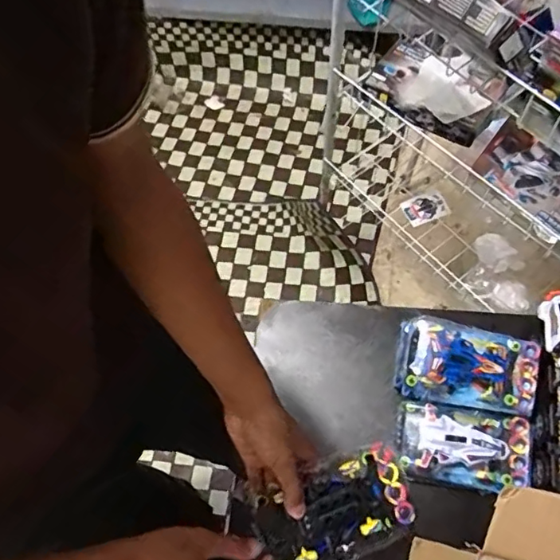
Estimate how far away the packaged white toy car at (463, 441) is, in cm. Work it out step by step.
Opposite edges: (396, 439), (531, 459)
Physical span ≈ 17.5 cm
Span in the image = √((531 - 396)² + (459 - 439)²) = 136 px
Focal length ≈ 540 px
Distance = focal length × physical span / span in the image = 540 × 17.5 / 136 = 69.5 cm
